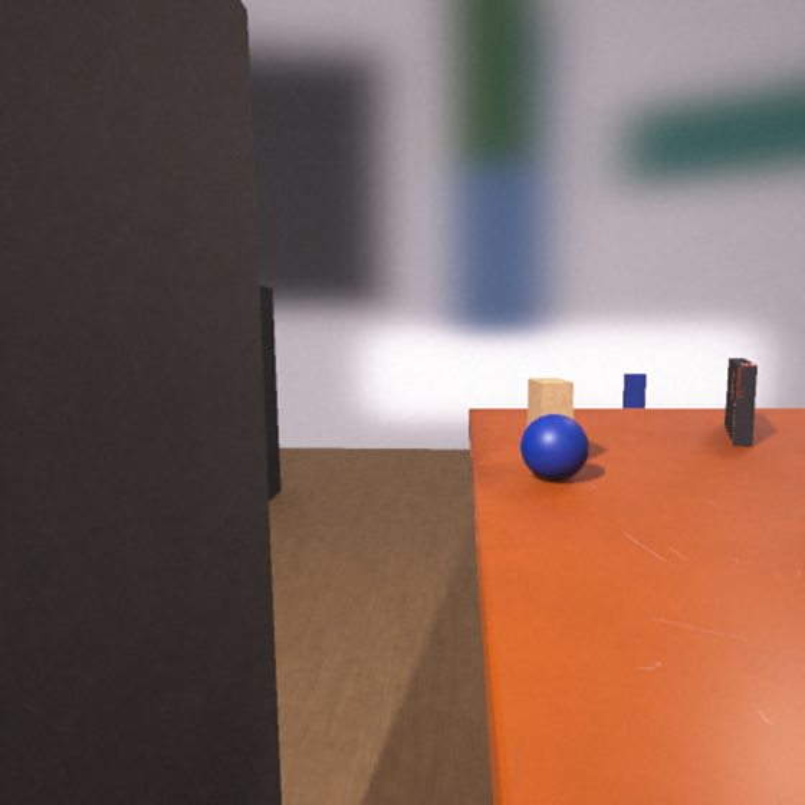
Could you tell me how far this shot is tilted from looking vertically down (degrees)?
83°.
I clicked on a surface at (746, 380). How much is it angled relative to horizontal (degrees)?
90°.
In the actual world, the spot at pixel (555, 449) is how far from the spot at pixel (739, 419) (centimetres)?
21 centimetres.
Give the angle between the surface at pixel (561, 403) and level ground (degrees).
90°.
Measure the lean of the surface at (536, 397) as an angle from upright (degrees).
0°.
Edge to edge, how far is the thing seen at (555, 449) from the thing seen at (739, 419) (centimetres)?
17 centimetres.
